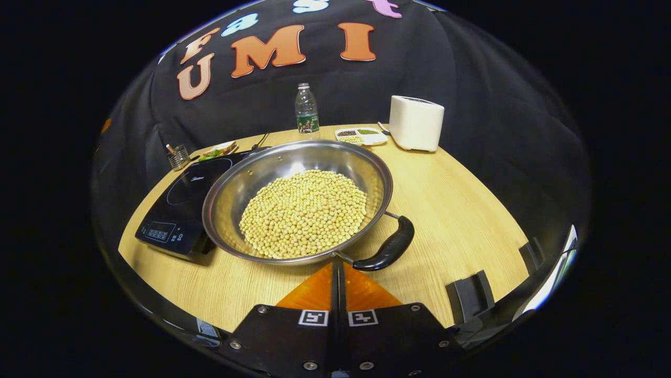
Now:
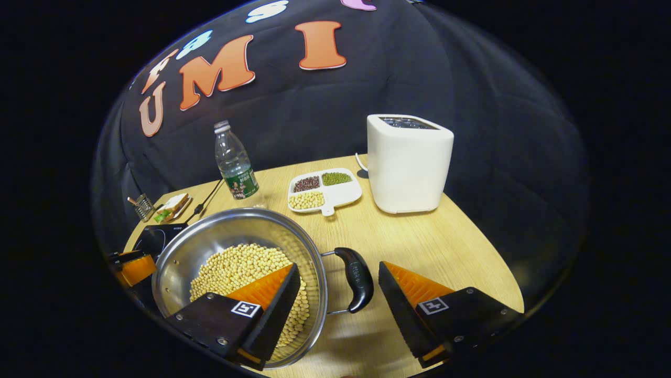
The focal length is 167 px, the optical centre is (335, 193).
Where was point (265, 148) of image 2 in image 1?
hidden
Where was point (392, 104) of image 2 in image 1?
[408, 92]
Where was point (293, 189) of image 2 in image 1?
[338, 135]
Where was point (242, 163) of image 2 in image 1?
[314, 110]
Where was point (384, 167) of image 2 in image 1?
[403, 122]
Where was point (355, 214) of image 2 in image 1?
[383, 150]
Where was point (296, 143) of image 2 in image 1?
[332, 112]
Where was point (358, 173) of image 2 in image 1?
[382, 132]
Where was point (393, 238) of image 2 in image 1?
[409, 160]
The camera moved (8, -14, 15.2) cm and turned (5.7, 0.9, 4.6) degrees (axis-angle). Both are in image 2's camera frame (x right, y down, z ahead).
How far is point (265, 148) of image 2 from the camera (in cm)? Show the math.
Match in image 1: hidden, so can't triangulate
Estimated depth ≈ 53.6 cm
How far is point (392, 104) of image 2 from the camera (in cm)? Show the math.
Match in image 1: (408, 92)
Lens distortion: too large to triangulate
Estimated depth ≈ 49.4 cm
